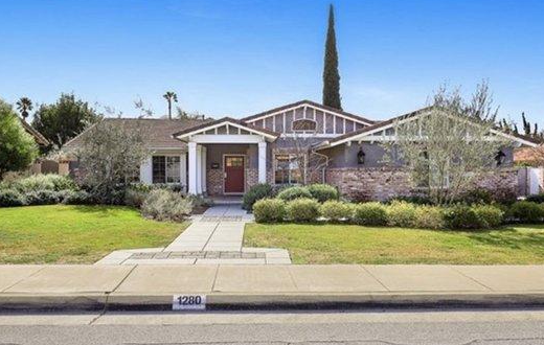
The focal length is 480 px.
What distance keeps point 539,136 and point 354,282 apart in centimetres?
426

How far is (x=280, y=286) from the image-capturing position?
22.1 ft

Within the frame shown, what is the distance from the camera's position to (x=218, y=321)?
5713mm

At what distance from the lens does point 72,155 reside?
1975 centimetres

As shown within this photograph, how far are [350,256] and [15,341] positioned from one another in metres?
5.66

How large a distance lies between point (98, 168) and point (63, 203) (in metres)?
1.79

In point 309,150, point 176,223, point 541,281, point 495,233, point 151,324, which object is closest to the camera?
point 151,324

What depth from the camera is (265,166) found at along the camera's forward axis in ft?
69.2

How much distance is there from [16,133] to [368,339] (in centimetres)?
1974

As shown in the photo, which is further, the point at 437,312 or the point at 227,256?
the point at 227,256

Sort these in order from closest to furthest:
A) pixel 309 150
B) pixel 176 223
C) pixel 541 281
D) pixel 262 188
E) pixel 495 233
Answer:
pixel 541 281 → pixel 495 233 → pixel 176 223 → pixel 262 188 → pixel 309 150

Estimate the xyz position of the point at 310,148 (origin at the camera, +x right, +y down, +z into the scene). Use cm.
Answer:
(179, -110, 2257)

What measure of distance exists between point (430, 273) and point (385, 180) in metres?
11.4

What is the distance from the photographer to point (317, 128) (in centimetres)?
2369

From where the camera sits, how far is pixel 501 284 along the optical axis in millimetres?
6812

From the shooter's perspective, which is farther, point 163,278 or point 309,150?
point 309,150

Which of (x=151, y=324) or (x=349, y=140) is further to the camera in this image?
(x=349, y=140)

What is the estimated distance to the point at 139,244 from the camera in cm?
1045

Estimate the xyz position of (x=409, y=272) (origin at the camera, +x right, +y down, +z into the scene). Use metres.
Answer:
(2.18, 1.58, 7.60)

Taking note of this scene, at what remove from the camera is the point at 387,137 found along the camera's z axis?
19396 mm

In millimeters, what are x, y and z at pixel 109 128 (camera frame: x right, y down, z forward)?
(-6289, -1719, 18704)

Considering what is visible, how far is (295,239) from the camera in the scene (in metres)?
10.8

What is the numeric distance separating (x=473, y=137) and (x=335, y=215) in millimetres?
4668
